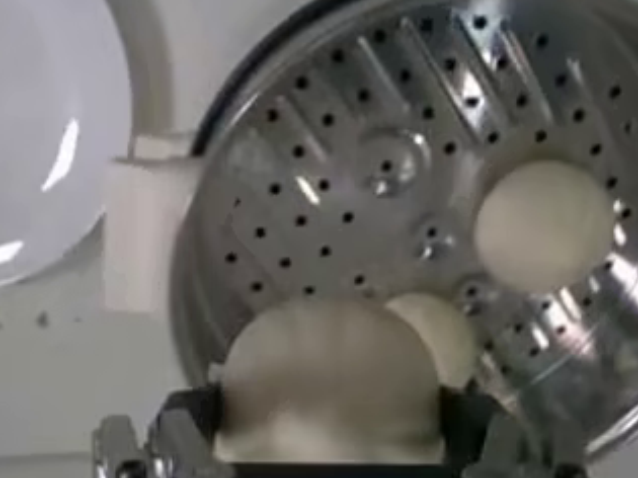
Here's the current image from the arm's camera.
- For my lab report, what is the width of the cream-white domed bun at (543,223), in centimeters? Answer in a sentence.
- A gripper closing on the cream-white domed bun at (543,223) needs an opening of about 7.5 cm.
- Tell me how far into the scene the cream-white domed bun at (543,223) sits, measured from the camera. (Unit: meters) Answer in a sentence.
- The cream-white domed bun at (543,223) is at a depth of 0.356 m.
